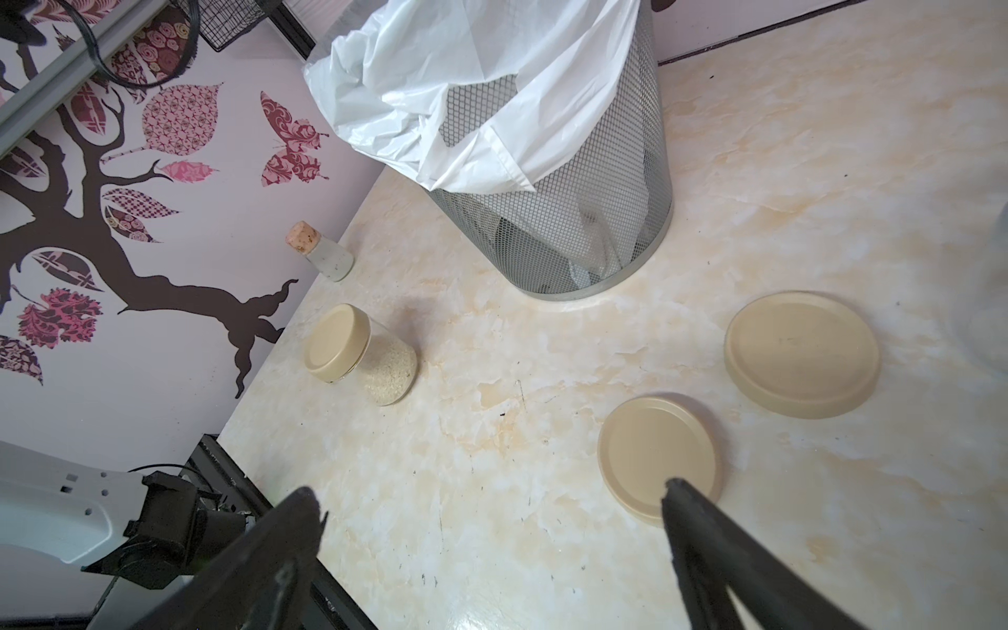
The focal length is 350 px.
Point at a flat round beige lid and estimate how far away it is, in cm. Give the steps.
Position in the image: (657, 458)
Opposite edges: (604, 482), (709, 432)
Size in pixels = sqrt((709 - 604)^2 + (482 - 432)^2) = 116 px
Real size: about 8.3 cm
Distance = focal length * real size / size in pixels = 350 * 8.3 / 116 = 25.0 cm
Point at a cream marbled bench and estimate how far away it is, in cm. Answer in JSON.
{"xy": [491, 381], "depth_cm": 39.1}
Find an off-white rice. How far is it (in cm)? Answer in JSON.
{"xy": [389, 376], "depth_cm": 42.2}
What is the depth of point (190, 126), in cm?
63.8
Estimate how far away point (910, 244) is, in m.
0.26
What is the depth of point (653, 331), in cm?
32.6
